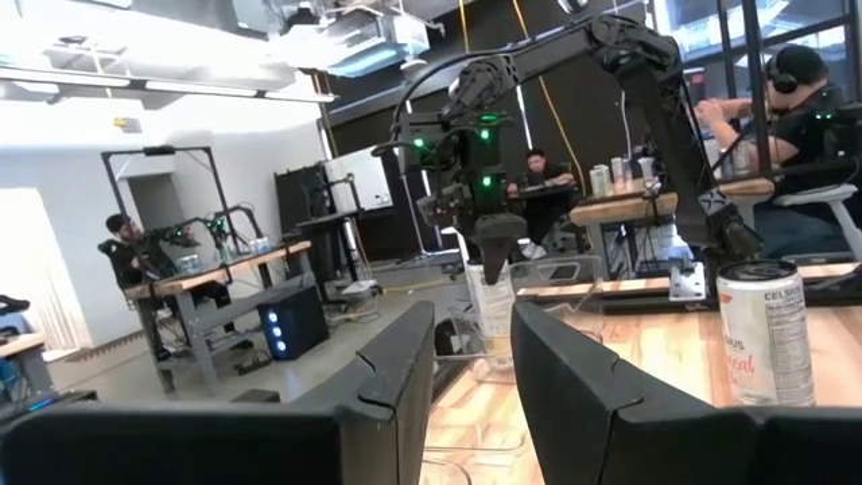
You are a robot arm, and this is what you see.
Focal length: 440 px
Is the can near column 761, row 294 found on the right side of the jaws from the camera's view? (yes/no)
yes
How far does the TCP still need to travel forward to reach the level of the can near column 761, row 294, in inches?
8.0 in
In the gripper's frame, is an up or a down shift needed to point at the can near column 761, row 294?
down
